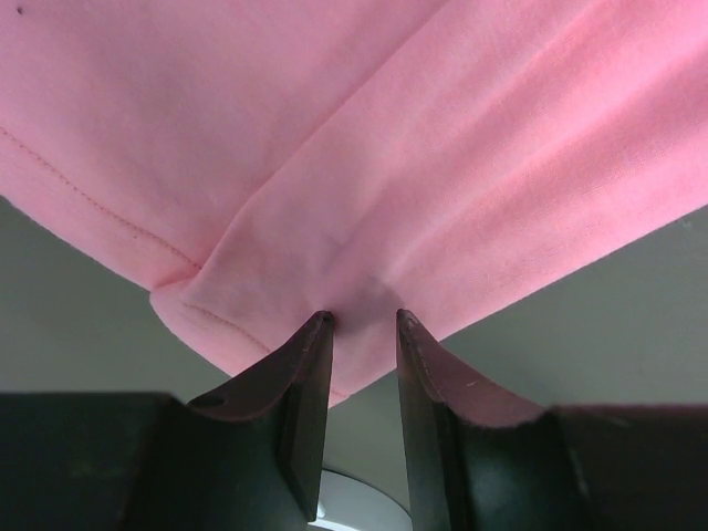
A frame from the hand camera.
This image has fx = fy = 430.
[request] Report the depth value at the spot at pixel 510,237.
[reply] 12.6 centimetres.
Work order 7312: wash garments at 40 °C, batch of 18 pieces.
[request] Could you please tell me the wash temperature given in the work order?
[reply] 40 °C
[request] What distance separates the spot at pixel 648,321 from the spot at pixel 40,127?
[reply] 20.0 centimetres.
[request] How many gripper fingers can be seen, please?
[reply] Two gripper fingers can be seen.
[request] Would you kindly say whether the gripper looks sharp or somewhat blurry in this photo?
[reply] The gripper looks somewhat blurry.
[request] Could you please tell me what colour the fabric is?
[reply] The fabric is pink.
